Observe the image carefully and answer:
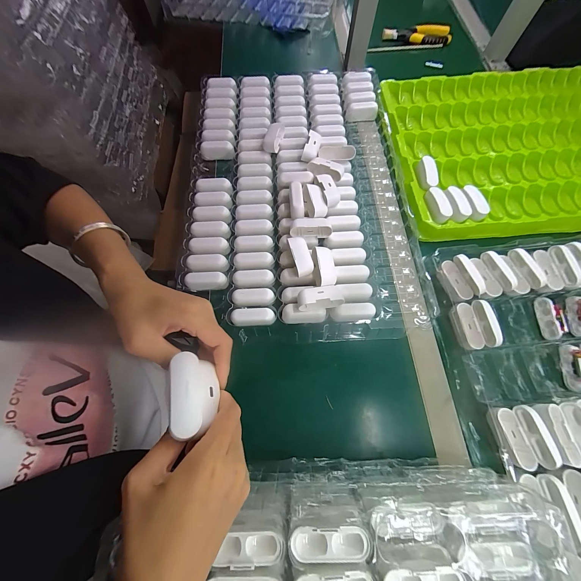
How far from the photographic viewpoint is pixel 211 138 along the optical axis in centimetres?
48.2

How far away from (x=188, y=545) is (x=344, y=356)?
261 mm

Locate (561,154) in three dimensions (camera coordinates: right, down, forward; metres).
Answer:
(0.505, -0.254, 0.459)

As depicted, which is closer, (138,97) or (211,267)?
(211,267)

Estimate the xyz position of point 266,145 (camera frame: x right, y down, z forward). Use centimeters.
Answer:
(-4.5, -27.0, 45.8)

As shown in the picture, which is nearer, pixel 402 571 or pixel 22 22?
pixel 402 571

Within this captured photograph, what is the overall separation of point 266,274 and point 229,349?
0.554 ft

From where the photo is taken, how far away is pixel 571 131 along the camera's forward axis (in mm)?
491

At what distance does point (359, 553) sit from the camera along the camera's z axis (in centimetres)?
21.1

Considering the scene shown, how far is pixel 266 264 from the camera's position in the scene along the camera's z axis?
0.39m

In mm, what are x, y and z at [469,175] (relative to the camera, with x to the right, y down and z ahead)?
(346, -223, 474)

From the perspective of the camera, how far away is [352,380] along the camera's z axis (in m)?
0.35

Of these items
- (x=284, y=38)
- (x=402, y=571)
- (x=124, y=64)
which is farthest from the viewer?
(x=124, y=64)

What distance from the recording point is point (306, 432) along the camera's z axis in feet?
1.06

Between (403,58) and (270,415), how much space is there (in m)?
0.89

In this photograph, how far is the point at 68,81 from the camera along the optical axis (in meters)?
0.57

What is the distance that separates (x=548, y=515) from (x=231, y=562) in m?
0.27

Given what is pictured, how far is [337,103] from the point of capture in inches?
19.99

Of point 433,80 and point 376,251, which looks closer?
point 376,251

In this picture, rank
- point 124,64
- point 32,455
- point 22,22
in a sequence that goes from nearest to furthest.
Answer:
point 32,455 < point 22,22 < point 124,64

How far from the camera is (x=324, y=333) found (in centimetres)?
36.5

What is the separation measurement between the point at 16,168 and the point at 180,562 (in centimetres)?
38.3

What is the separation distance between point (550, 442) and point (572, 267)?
9.81 inches
